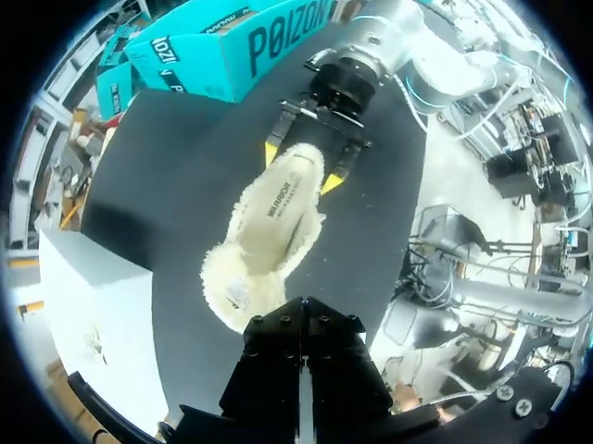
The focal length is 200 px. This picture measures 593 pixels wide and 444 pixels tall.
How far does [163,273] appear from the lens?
253 mm

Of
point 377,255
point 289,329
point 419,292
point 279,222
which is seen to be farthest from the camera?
point 419,292

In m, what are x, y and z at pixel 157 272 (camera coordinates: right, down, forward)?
(-0.243, 0.073, 0.251)

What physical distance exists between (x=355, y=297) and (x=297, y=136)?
27.5 cm

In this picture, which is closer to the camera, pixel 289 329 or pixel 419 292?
pixel 289 329

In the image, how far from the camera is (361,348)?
66mm

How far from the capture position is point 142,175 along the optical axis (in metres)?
0.255

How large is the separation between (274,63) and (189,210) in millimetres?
330

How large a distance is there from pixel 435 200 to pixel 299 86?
125.8cm

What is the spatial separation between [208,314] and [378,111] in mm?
475

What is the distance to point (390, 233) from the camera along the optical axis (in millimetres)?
304

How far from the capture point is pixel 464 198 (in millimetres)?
1204

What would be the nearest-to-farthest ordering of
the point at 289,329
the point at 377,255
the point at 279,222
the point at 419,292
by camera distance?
the point at 289,329, the point at 279,222, the point at 377,255, the point at 419,292

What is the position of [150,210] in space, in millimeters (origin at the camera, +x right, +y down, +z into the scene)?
(-259, -30, 256)

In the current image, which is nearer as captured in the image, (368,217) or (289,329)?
(289,329)

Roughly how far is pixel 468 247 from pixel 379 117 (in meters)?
0.980

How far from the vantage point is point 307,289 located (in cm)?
28.2

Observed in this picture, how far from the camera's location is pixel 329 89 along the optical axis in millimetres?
166

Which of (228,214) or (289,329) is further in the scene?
(228,214)

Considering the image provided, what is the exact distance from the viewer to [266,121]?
28.9 cm

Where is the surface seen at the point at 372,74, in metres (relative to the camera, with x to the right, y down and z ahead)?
(0.088, -0.195, 0.180)

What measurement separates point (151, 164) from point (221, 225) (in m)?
0.189

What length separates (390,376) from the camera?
1.038 m
